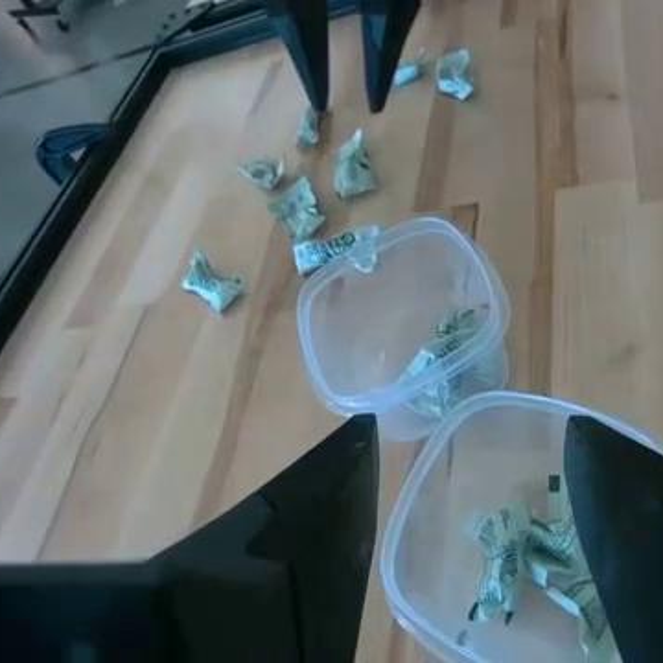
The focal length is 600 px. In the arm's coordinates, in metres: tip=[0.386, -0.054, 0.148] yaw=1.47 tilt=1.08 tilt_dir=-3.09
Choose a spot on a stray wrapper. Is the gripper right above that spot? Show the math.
Stray wrapper: pixel (220, 288)
Where the gripper would land: (558, 631)
Offset right in the image ~ -0.178 m
Offset up in the image ~ 0.209 m
Image right, in the arm's axes = (cos(yaw), sin(yaw)) = (cos(1.47), sin(1.47)) = (0.101, 0.995)
Image up, in the arm's axes = (-sin(yaw), cos(yaw)) = (-0.995, 0.101)
Move = offset right * image right + offset up * image up = -0.178 * (0.101, 0.995) + 0.209 * (-0.995, 0.101) = (-0.226, -0.156) m
Target = tip + move = (0.386, -0.054) + (-0.226, -0.156) = (0.160, -0.210) m
Distance to move = sqrt((-0.226)**2 + (-0.156)**2) = 0.275 m
Lined up (within 0.02 m)? 0.275 >= 0.02, so no
